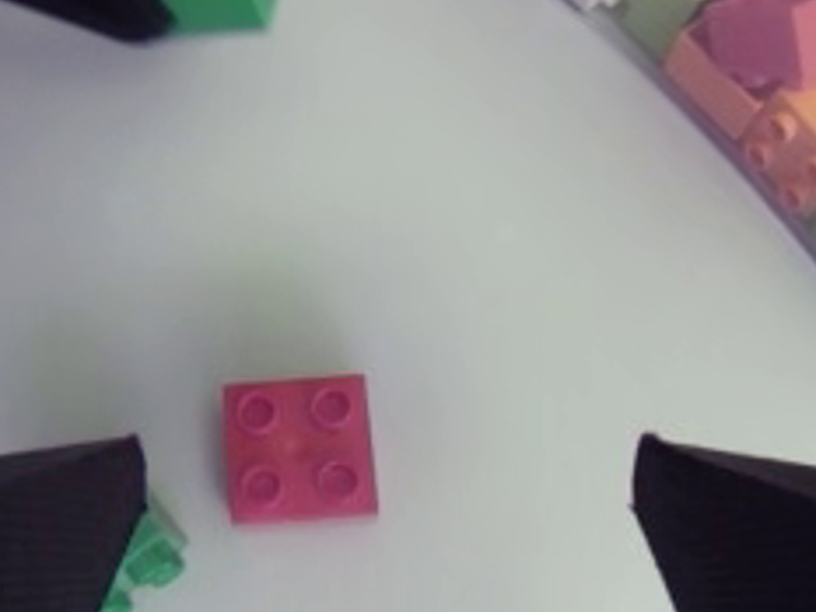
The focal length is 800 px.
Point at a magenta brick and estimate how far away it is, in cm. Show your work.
Position in the image: (295, 421)
Opposite edges: (224, 454), (368, 444)
Apparent size = √((368 − 224)² + (454 − 444)²) = 144 px
Actual size ≈ 3.1 cm
Distance from the camera = focal length × actual size ÷ apparent size = 800 × 3.1 ÷ 144 = 17.2 cm
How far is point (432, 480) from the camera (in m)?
0.183
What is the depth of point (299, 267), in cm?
20.3
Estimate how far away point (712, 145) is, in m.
0.225
